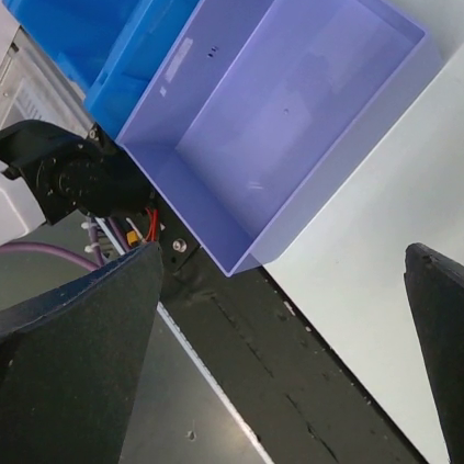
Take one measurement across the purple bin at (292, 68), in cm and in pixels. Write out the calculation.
Physical span ≈ 17.7 cm
Opposite edges: (182, 31), (350, 172)
Apparent span = √((350 − 182)² + (172 − 31)²) = 219 px
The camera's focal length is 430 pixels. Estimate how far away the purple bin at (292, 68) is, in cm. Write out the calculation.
Depth = focal length × physical span ÷ apparent span = 430 × 17.7 ÷ 219 = 34.8 cm
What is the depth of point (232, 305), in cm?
41.9
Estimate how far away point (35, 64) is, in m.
0.555
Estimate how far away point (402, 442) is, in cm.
34.7
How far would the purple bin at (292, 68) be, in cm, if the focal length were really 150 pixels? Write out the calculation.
Depth = focal length × physical span ÷ apparent span = 150 × 17.7 ÷ 219 = 12.1 cm
